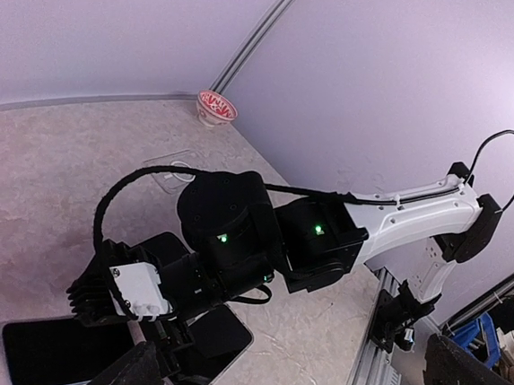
what depth is the phone @ (60, 353) at
[cm]
Answer:
24 cm
Should you shift left or right to be lined up with the phone @ (60, 353)?
Answer:
left
